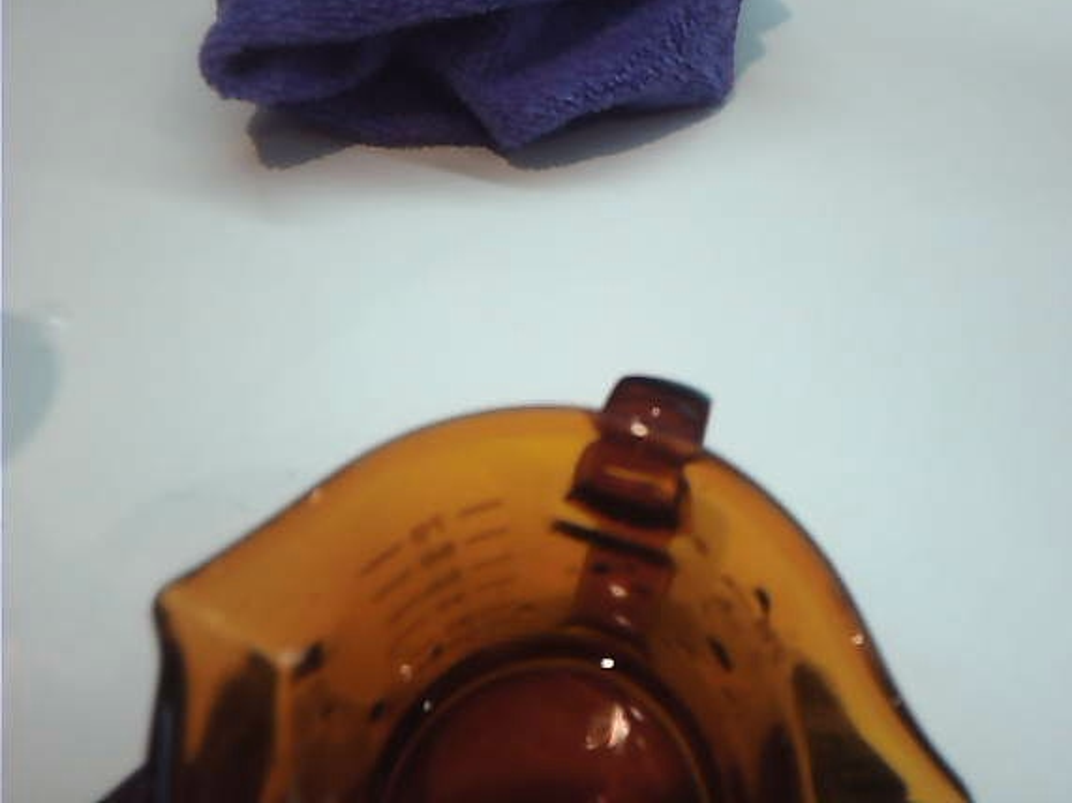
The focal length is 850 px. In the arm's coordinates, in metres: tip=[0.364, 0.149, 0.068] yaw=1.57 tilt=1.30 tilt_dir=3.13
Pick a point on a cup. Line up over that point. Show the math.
Cup: pixel (547, 653)
Spot straight below the gripper: (535, 763)
Gap right in the picture ~ 0.000 m
Gap up in the picture ~ 0.014 m
Picture right, in the arm's axes = (cos(yaw), sin(yaw)) = (cos(1.57), sin(1.57)) = (0.001, 1.000)
Picture up, in the arm's axes = (-sin(yaw), cos(yaw)) = (-1.000, 0.001)
Move = gap right * picture right + gap up * picture up = 0.000 * (0.001, 1.000) + 0.014 * (-1.000, 0.001) = (-0.014, 0.000) m
Target = tip + move = (0.364, 0.149) + (-0.014, 0.000) = (0.350, 0.149) m
Length of the move = sqrt((-0.014)**2 + 0.000**2) = 0.014 m
Lined up to begin with (within 0.02 m)? 0.014 < 0.02, so yes
